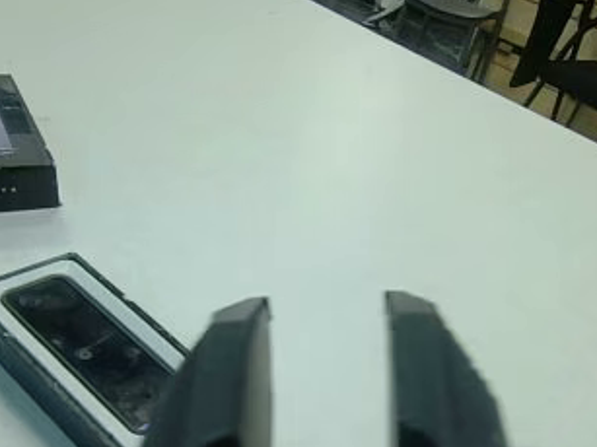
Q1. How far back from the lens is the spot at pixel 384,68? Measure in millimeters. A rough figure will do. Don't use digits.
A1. six hundred fifty-six millimetres

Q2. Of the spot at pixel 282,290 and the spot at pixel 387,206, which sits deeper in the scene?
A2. the spot at pixel 387,206

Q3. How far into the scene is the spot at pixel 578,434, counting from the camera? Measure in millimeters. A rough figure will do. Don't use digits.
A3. two hundred fifty-six millimetres

